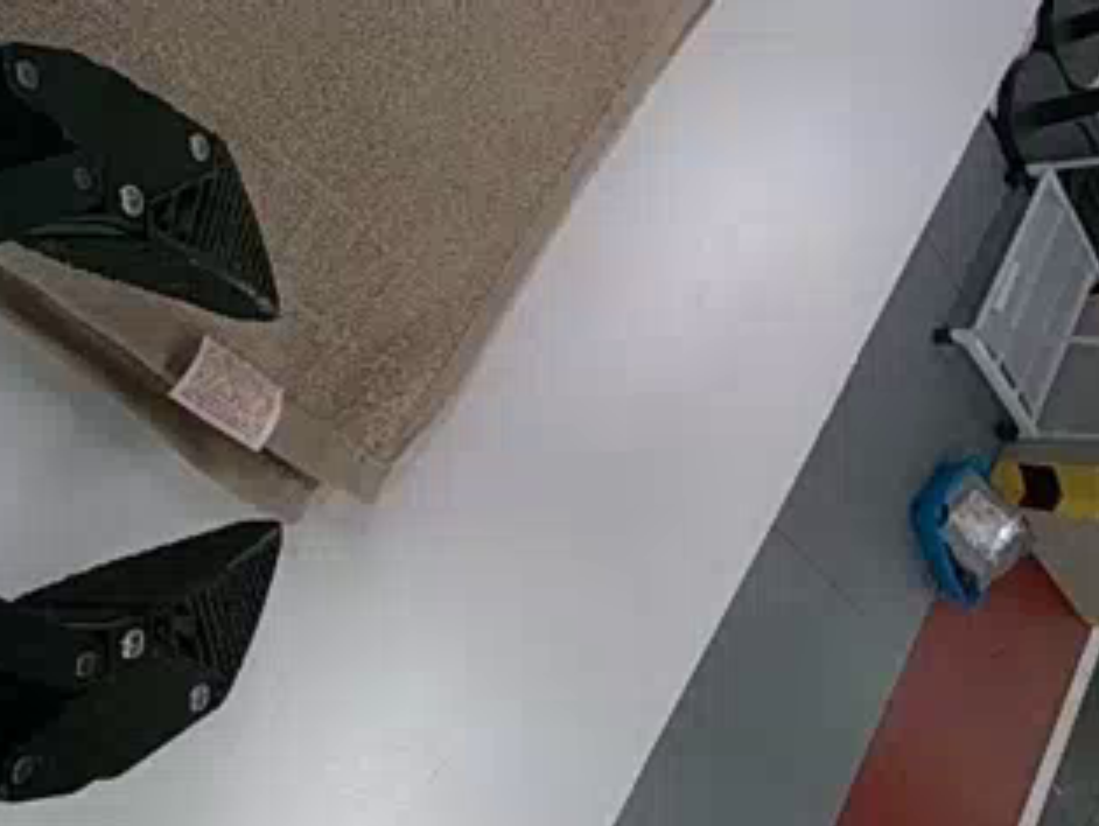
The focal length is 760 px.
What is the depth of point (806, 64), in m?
0.34
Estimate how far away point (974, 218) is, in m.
1.87
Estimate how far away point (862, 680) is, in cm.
172.7
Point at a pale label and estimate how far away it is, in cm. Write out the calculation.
Pixel: (229, 390)
Edges: (188, 367), (273, 422)
Apparent span = sqrt((273 - 188)^2 + (422 - 367)^2) = 101 px
Physical span: about 2.6 cm
Distance = focal length * physical span / apparent span = 760 * 2.6 / 101 = 19.6 cm
